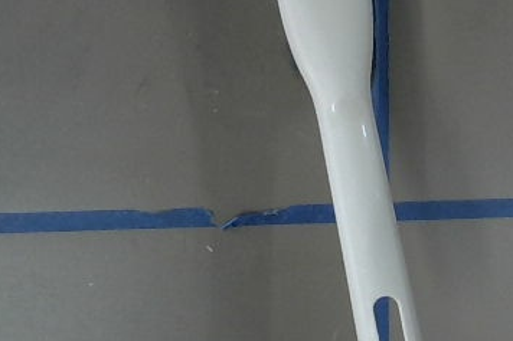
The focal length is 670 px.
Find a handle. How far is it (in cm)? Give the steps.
Position in the image: (368, 226)
Endpoints: (343, 254), (400, 243)
Size in pixels = √((400 - 343)² + (254 - 243)²) = 58 px
True size ≈ 2.3 cm
Distance from the camera = focal length × true size / size in pixels = 670 × 2.3 / 58 = 26.6 cm
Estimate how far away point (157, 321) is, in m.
0.335
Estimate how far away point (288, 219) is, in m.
0.333
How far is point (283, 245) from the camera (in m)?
0.334
